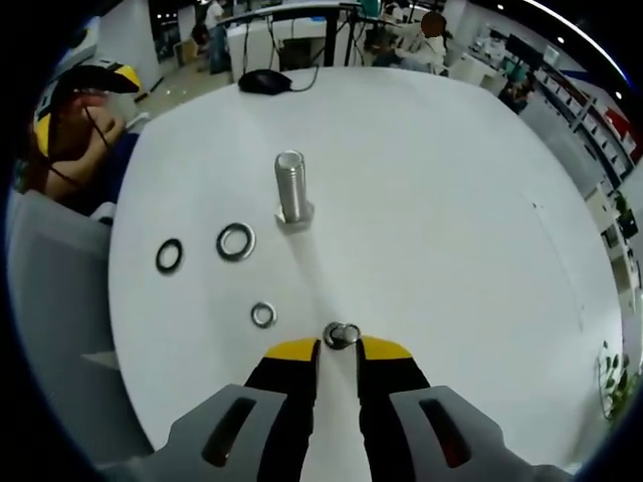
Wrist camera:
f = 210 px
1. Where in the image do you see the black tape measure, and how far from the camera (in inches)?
Black tape measure not found.
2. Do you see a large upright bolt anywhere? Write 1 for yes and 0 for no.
1
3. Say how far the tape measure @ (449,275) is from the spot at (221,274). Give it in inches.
Can't see any tape measure.
